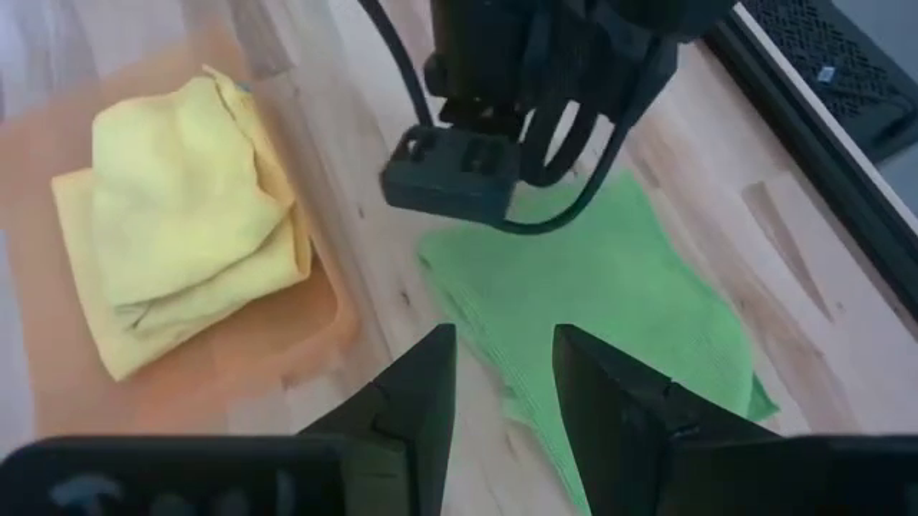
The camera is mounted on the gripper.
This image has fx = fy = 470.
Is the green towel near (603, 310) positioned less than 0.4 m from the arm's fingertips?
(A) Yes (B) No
A

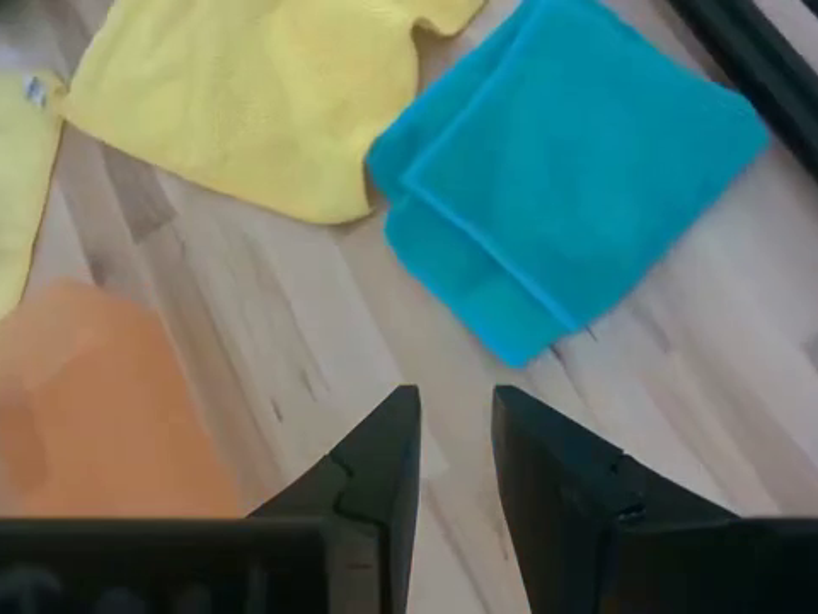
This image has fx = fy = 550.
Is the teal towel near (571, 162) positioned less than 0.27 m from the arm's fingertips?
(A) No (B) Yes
B

